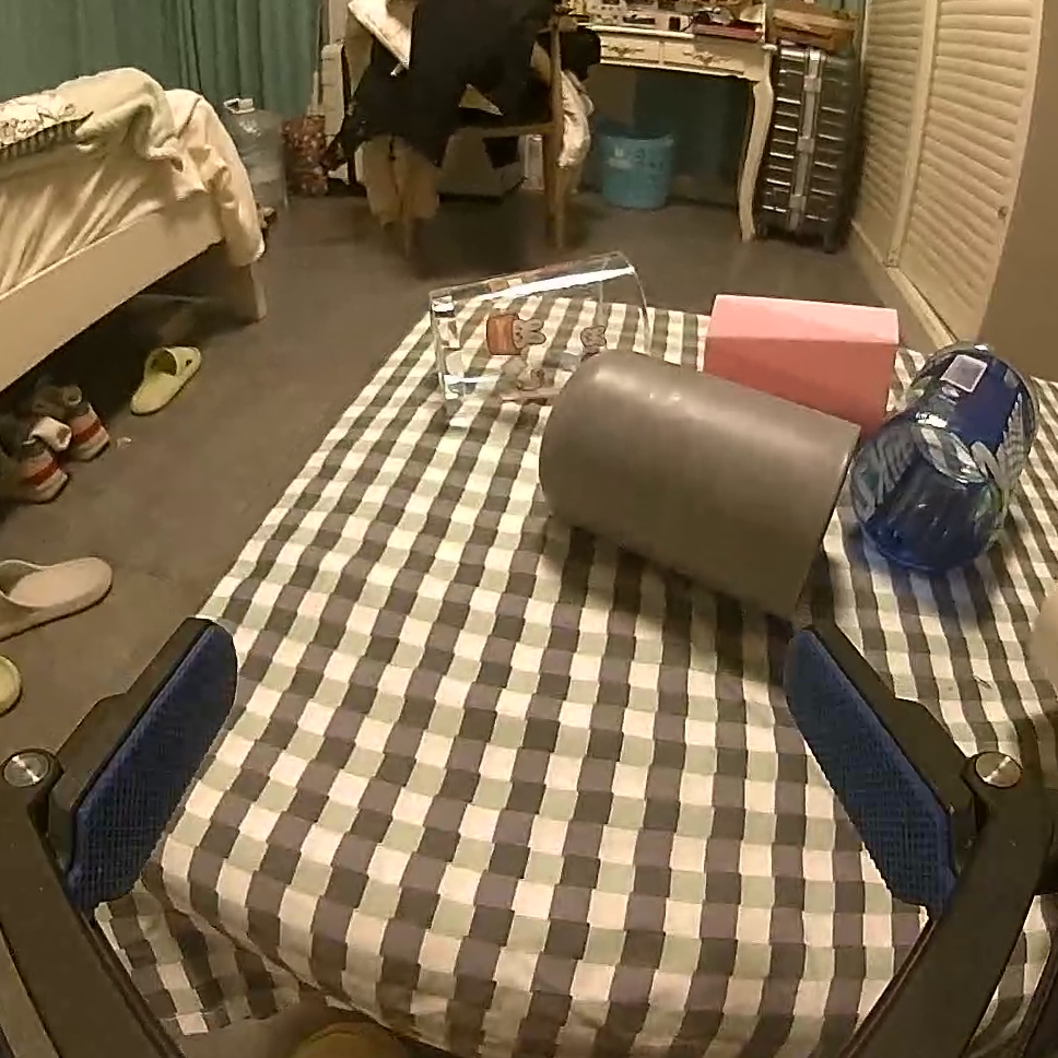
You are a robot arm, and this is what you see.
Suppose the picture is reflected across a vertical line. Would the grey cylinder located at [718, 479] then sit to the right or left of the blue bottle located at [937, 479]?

right

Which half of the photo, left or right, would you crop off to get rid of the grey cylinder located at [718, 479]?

right

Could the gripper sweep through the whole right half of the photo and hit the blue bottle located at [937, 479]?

yes

